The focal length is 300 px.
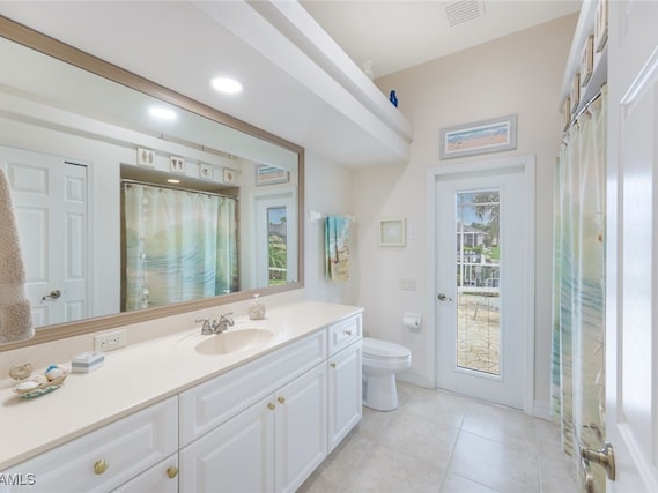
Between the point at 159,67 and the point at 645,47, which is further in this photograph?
the point at 159,67

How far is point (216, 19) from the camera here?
1.06 meters

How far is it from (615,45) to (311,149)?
2.01 m

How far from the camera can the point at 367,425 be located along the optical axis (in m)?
2.22

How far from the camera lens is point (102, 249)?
52.5 inches

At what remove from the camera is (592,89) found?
1.50m

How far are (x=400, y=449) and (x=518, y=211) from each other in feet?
6.45

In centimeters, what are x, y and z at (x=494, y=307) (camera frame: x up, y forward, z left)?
(-51, 256, -138)

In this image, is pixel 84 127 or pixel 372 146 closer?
pixel 84 127

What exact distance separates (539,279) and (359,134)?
1.76 meters

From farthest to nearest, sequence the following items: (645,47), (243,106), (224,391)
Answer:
(243,106), (224,391), (645,47)

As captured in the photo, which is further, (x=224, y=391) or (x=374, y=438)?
(x=374, y=438)

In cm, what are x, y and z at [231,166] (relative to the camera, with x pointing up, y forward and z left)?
(52, 195, 63)

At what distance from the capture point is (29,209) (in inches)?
44.9

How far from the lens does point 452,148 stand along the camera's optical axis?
2611 mm

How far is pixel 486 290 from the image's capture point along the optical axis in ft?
8.48

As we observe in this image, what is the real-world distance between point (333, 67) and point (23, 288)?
1608 millimetres

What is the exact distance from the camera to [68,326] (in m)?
1.20

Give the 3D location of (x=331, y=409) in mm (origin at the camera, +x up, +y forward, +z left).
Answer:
(-979, 1816, -12)

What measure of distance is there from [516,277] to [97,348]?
109 inches

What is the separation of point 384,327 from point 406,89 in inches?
89.4

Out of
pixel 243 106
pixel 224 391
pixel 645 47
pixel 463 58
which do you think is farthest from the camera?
pixel 463 58

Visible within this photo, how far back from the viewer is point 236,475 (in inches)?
47.2
